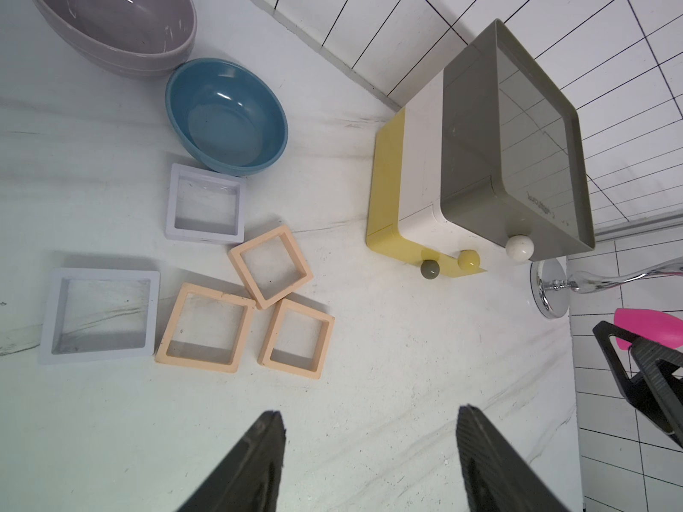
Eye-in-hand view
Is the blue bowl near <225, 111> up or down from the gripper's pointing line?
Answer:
Up
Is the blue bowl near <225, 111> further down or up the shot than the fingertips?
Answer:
Up
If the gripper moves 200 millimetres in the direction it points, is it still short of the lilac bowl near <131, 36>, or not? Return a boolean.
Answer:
True
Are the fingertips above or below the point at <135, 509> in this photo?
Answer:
Above
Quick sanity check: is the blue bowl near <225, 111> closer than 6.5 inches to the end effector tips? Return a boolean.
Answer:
False
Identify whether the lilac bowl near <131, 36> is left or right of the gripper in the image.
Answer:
Left
